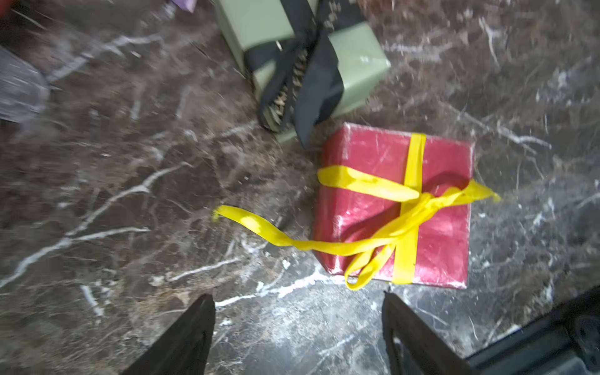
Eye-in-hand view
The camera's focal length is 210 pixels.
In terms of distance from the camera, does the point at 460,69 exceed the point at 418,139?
Yes.
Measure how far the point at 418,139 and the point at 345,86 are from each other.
3.3in.
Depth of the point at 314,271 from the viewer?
10.1in.
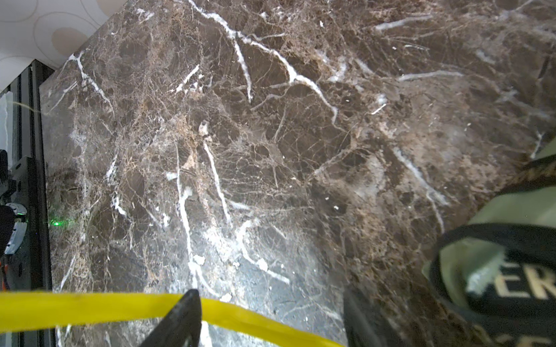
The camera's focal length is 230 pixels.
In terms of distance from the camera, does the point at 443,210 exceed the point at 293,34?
No.
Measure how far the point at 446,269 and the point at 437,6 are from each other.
7.9in.
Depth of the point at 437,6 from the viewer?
7.3in.
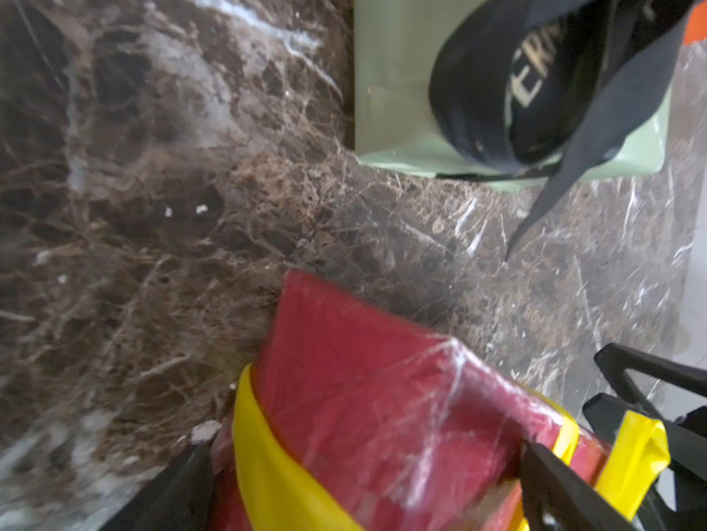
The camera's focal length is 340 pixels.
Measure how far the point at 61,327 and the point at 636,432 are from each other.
6.9in.
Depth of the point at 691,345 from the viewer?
20.9in.
